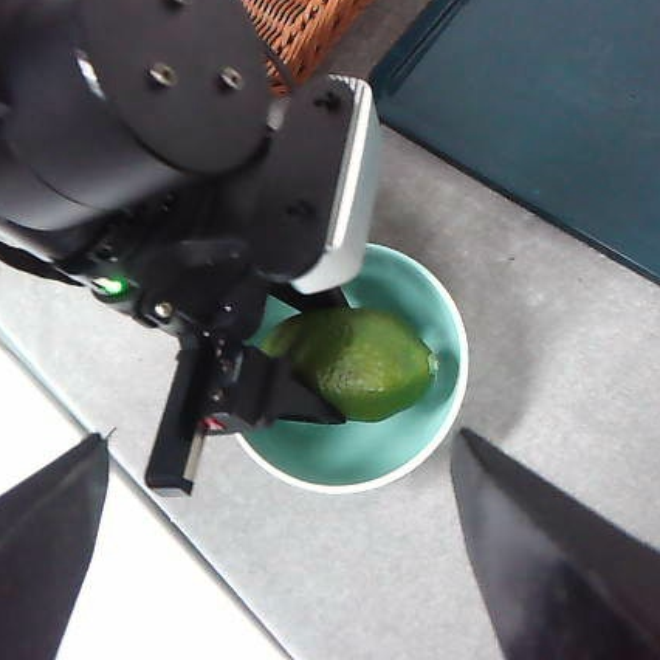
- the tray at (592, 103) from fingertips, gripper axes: Right: 17.2 cm, up: 2.6 cm, forward: 29.1 cm.
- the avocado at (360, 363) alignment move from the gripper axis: Right: 3.5 cm, down: 6.8 cm.
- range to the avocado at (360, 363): 30.1 cm.
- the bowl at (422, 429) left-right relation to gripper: Right.
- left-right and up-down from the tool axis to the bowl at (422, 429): Right: 6.6 cm, down: 10.7 cm.
